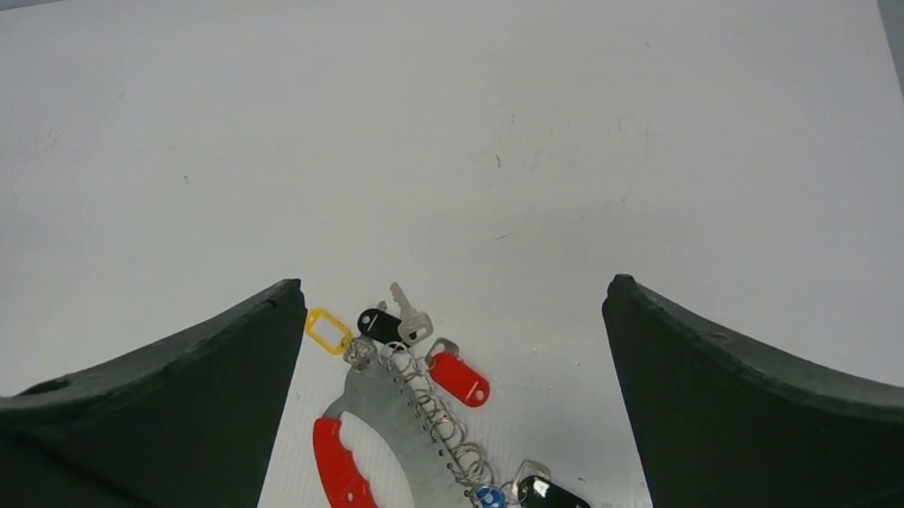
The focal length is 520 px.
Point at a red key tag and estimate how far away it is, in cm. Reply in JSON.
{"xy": [452, 374], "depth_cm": 36.9}
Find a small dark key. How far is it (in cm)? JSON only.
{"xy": [378, 324], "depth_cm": 40.1}
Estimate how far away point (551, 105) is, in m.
0.44
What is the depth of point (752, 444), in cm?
7.5
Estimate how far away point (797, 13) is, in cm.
41.4
